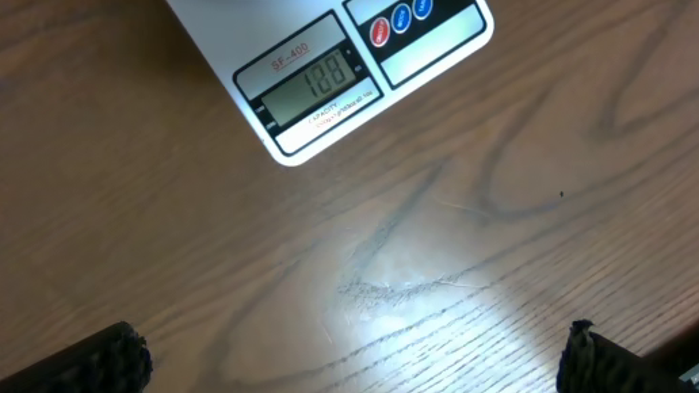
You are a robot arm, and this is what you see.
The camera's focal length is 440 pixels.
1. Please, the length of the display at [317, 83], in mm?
51 mm.
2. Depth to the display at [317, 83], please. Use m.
0.25 m.
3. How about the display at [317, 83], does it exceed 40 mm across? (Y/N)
N.
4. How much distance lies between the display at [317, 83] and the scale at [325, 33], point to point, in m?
0.03 m.
